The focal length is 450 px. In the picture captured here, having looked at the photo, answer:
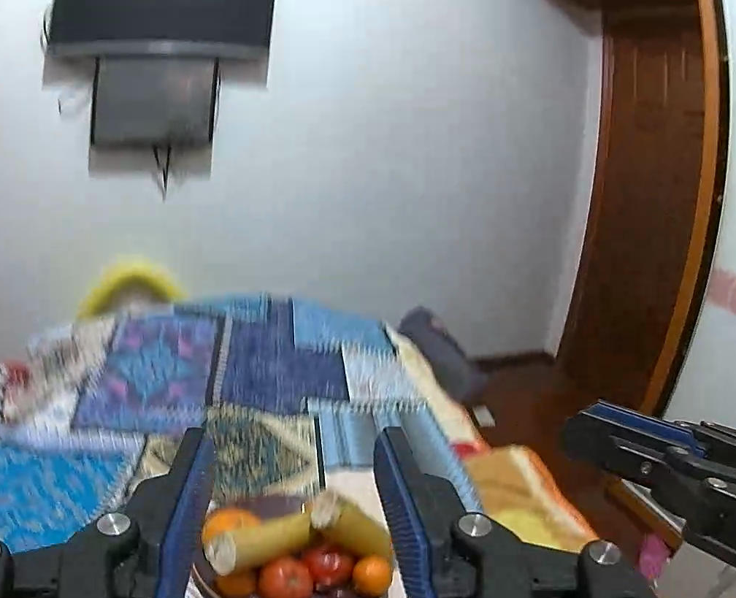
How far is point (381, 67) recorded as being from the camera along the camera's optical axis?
153.3 centimetres

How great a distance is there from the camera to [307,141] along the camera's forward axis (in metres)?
1.508

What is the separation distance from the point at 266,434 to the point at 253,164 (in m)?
1.121

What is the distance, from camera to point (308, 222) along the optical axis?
1607 millimetres

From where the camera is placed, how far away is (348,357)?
2.545 ft

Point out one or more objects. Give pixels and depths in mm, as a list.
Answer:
- patchwork bedspread [149, 380]: 616 mm

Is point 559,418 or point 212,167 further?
point 559,418

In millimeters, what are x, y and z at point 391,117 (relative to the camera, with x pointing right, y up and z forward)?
(107, 689, 1614)

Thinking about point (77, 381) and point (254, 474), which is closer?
point (254, 474)

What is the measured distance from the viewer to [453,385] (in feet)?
5.679

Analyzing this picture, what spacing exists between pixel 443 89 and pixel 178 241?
3.885 ft

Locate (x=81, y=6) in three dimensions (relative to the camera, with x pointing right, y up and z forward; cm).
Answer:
(-82.9, 93.5, 95.7)

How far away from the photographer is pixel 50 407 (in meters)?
0.515

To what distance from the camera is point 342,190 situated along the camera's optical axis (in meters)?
1.625

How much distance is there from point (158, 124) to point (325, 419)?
1.081m

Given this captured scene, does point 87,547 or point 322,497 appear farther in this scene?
point 322,497

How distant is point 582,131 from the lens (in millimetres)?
2088

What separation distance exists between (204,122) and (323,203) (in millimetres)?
528
